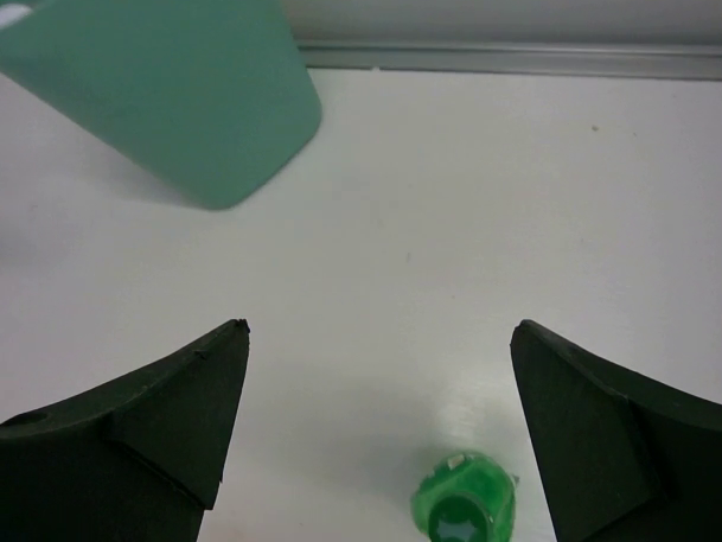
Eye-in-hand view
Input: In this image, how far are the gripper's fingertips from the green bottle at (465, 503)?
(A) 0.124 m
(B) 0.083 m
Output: (A) 0.124 m
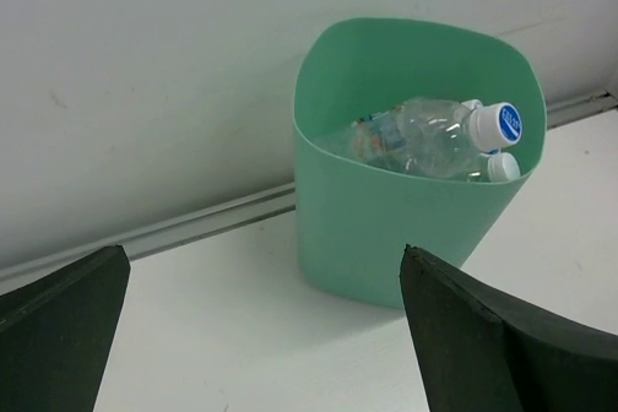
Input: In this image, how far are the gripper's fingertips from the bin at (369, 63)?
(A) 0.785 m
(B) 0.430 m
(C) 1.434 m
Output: (B) 0.430 m
